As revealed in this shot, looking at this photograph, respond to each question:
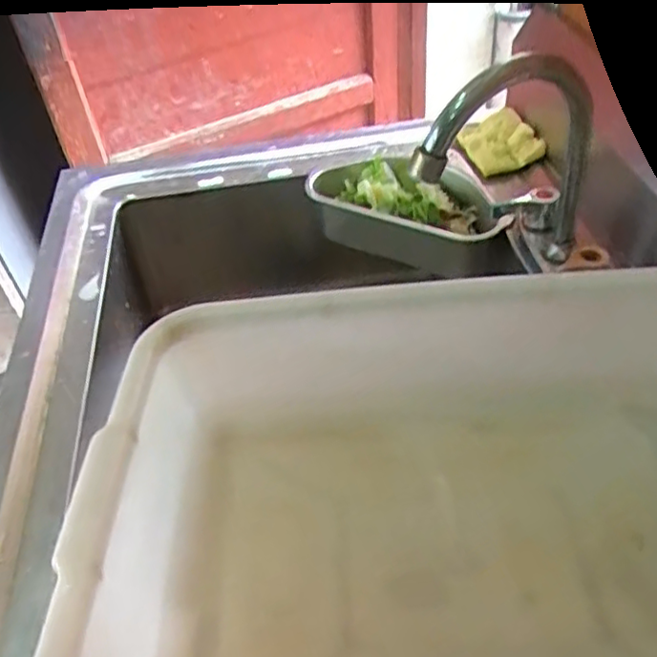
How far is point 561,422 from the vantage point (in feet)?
1.44

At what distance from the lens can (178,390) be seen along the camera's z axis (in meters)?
0.44

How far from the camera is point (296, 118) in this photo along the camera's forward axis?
1.47 meters

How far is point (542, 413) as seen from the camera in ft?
1.46

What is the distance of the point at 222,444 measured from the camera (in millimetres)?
452

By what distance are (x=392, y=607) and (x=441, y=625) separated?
1.16 inches

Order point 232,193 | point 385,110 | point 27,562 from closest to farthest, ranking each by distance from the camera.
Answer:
point 27,562 < point 232,193 < point 385,110

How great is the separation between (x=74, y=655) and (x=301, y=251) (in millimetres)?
587

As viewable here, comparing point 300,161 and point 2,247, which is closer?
point 300,161

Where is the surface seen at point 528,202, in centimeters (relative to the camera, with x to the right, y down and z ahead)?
(18.4, -11.6, 58.8)

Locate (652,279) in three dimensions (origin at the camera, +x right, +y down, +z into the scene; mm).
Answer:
(216, -33, 426)

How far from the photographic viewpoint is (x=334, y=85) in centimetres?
150.8

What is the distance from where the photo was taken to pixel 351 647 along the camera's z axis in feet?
1.21

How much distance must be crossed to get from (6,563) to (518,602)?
326 millimetres

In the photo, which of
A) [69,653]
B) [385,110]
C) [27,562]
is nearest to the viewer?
[69,653]

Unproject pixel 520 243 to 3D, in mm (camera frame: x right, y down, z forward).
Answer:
(188, -82, 623)

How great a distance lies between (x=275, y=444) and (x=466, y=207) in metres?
0.38

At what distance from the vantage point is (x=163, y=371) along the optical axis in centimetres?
43.0

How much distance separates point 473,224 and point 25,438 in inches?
19.16

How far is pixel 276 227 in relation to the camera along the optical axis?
0.79 m

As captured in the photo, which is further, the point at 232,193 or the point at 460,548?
the point at 232,193

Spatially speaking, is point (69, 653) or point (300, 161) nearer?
point (69, 653)

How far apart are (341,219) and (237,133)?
752mm
